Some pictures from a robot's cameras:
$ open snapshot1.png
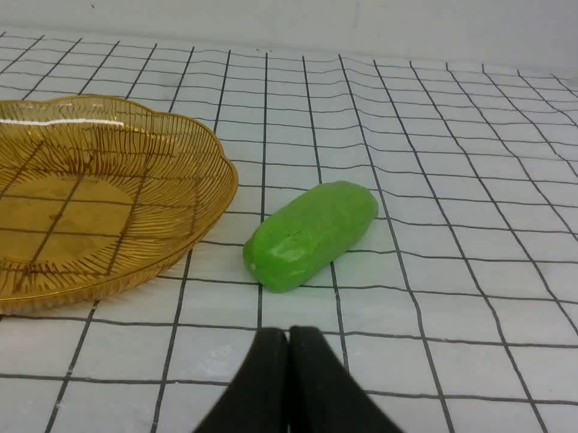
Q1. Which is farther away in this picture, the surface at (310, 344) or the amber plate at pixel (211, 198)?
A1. The amber plate at pixel (211, 198).

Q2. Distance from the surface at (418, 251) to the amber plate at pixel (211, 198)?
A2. 0.153 m or so.

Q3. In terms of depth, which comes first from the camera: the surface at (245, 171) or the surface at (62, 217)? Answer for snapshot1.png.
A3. Should be the surface at (62, 217).

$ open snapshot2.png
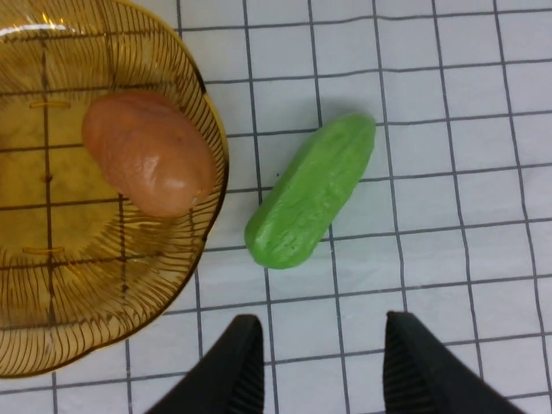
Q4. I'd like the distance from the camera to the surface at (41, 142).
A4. 0.374 m.

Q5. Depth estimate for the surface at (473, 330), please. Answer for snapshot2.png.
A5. 0.360 m.

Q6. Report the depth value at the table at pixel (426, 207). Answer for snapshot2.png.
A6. The camera is 0.372 m from the table at pixel (426, 207).

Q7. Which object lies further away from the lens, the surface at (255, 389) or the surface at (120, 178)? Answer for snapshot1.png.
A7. The surface at (120, 178) sits farther back.

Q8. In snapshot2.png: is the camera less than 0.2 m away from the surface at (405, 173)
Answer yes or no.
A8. no

